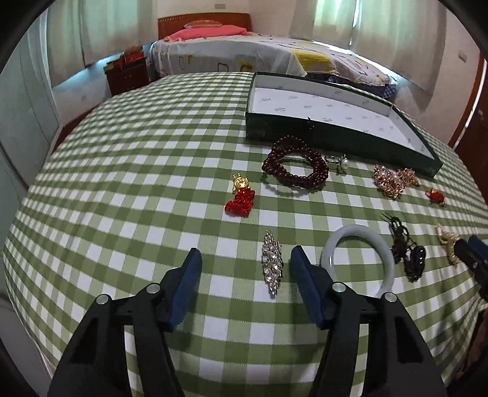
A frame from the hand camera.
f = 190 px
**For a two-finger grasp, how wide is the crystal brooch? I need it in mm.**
Approx. 15 mm.

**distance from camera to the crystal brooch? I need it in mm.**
Approx. 123 mm.

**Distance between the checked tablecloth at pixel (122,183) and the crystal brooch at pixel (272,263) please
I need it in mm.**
Approx. 165 mm.

